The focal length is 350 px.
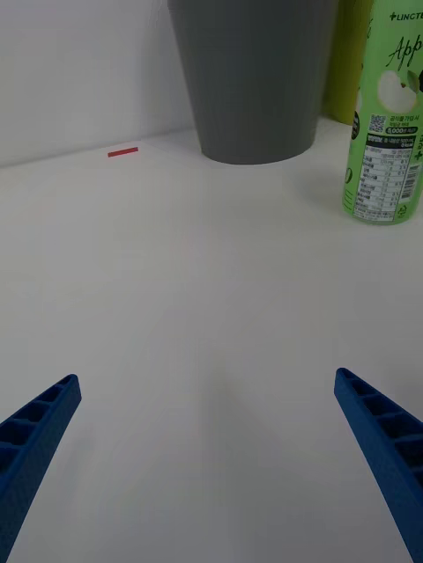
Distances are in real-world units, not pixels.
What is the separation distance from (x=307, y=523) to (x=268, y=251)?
0.659ft

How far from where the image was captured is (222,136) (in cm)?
42.0

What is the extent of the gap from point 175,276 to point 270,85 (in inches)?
9.37

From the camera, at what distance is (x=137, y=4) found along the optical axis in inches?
17.60

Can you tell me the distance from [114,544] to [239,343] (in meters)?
0.127

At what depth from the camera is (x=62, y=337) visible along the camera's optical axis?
10.14 inches

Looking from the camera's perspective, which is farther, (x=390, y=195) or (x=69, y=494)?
(x=390, y=195)

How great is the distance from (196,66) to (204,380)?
13.40 inches

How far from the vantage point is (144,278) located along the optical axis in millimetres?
295

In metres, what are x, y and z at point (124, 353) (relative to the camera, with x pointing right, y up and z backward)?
(-0.059, -0.048, -0.239)

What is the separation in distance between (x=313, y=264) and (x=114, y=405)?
7.19 inches

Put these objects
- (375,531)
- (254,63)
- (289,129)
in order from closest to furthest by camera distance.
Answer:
(375,531) < (254,63) < (289,129)

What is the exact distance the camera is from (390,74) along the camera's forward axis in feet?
0.752

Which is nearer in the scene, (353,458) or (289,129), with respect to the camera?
(353,458)

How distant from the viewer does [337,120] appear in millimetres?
510

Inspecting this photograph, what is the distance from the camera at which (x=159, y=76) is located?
503mm

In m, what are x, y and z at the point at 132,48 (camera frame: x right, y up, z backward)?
(-0.108, 0.325, -0.475)

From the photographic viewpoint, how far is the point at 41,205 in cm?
42.3

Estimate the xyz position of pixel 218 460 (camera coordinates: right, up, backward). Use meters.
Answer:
(0.004, -0.093, -0.180)

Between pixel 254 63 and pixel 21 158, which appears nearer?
pixel 254 63

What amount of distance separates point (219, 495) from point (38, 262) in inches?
10.58

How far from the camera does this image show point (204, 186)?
40.5 centimetres

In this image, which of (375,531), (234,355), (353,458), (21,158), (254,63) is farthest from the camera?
(21,158)
